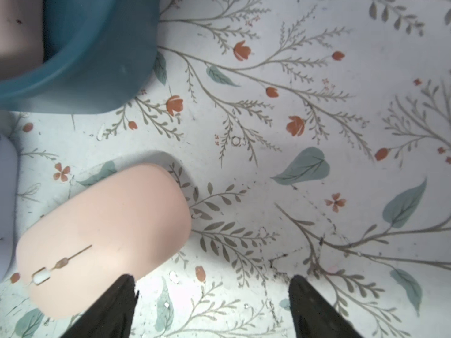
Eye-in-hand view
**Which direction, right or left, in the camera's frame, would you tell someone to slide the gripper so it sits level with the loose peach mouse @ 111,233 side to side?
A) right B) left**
B

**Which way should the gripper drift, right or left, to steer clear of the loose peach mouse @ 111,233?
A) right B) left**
A

